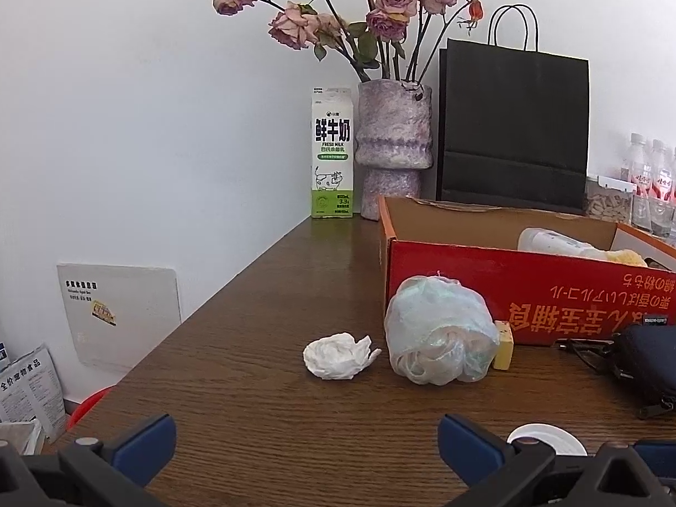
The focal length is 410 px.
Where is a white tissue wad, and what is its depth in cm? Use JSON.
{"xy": [337, 357], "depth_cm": 24.0}
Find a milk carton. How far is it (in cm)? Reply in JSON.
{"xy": [331, 105], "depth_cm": 63.4}
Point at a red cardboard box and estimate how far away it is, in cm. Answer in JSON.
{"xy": [552, 297], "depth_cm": 25.3}
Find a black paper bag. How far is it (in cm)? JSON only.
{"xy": [515, 110], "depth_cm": 55.0}
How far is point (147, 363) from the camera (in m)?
0.262
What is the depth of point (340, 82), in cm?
69.8
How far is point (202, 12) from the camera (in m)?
0.687
